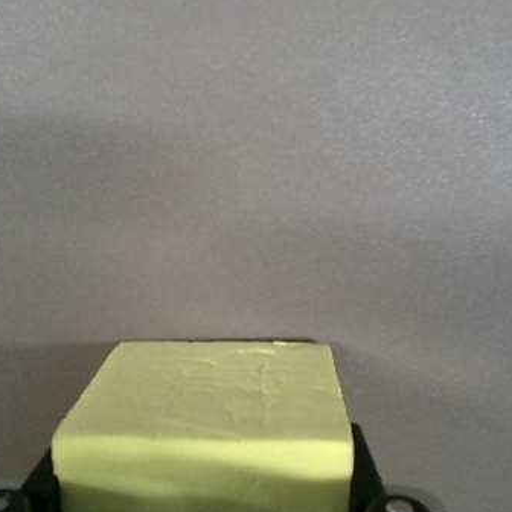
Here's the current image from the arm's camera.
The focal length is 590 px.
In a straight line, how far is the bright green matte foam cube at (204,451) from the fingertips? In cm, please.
5.0 centimetres
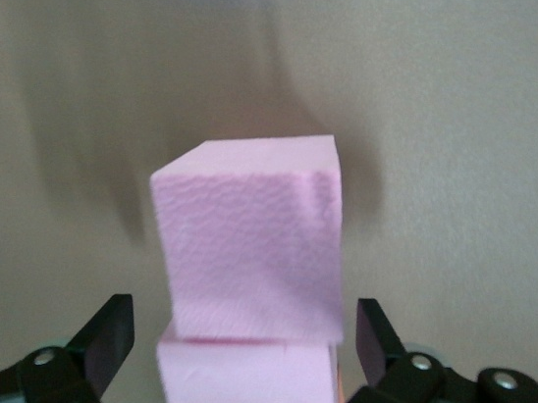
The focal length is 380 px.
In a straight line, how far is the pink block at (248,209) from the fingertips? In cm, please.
7.3 centimetres
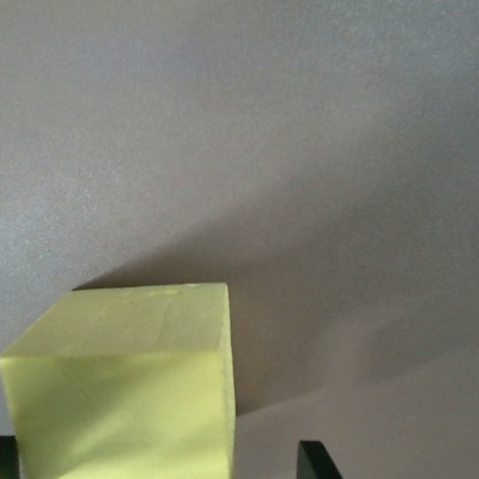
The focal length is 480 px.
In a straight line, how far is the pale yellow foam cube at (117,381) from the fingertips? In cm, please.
5.0 centimetres
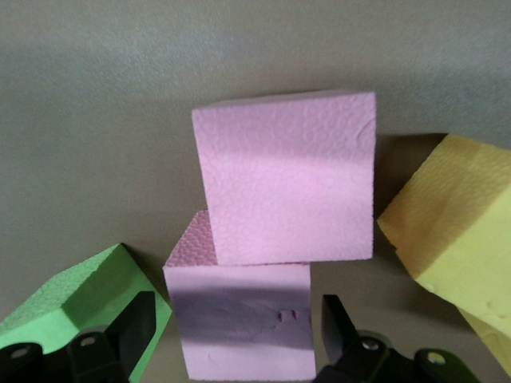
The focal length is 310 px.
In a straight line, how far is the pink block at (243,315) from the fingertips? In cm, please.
3.4 centimetres
